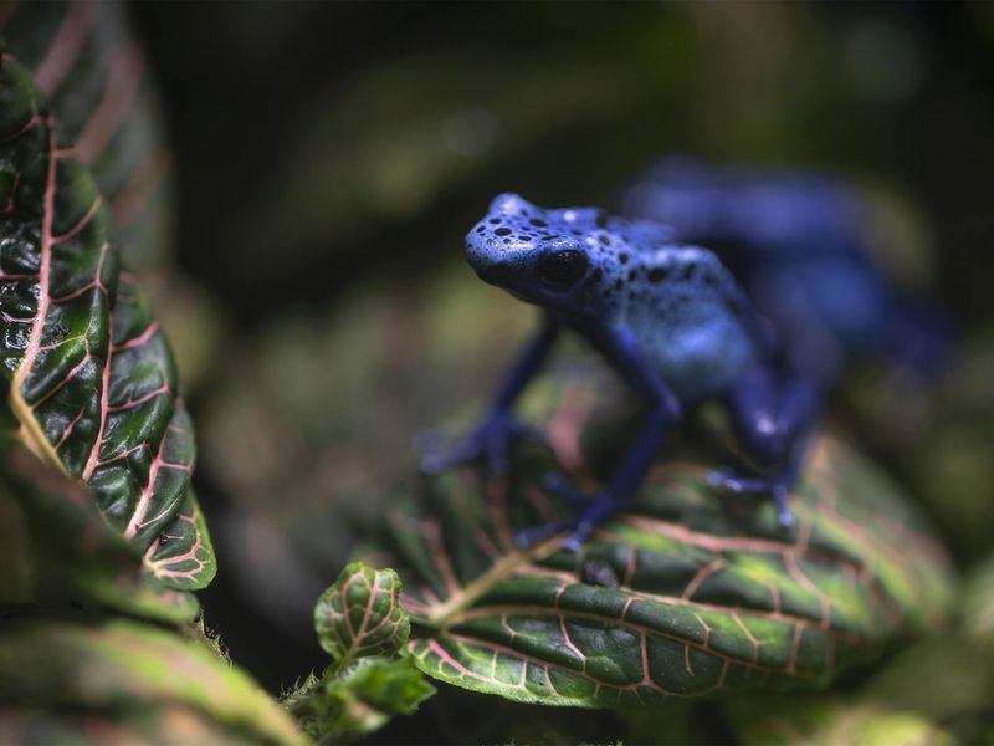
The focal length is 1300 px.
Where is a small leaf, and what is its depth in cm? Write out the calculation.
Pixel: (661, 583)
Endpoints: (403, 598), (949, 573)
Size in pixels = sqrt((949 - 403)^2 + (598 - 573)^2) = 547 px
Physical size ≈ 4.5 cm
Distance = focal length * physical size / size in pixels = 1300 * 4.5 / 547 = 10.7 cm
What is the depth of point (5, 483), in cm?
8.5
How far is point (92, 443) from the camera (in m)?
0.096
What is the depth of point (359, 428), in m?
0.149
